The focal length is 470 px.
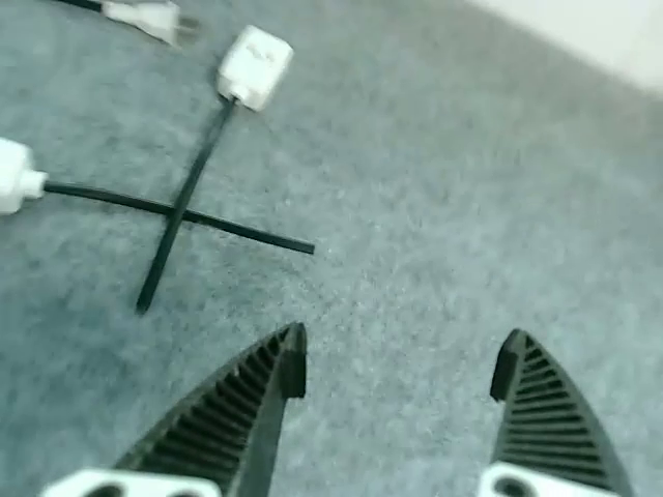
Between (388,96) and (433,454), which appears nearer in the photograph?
(433,454)

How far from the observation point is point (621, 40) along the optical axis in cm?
40.6

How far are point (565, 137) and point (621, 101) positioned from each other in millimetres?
96

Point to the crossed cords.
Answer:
[181, 212]

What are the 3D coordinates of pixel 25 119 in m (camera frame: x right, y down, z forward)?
(-0.154, -0.063, 0.226)

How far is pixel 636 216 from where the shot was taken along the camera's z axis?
0.336 metres

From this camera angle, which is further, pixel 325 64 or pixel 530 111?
pixel 530 111

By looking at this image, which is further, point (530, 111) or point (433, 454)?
point (530, 111)

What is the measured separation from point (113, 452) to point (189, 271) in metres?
0.079

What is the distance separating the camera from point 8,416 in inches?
6.79

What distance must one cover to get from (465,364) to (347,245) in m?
0.087

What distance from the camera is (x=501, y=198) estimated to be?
0.304 meters

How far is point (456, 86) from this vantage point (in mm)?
342

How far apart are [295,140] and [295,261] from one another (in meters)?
0.079

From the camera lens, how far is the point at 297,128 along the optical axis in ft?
0.909

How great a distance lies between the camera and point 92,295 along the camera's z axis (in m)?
0.200

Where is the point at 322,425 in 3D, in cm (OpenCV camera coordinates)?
(-0.9, 7.7, 20.4)

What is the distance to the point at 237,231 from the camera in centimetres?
23.2
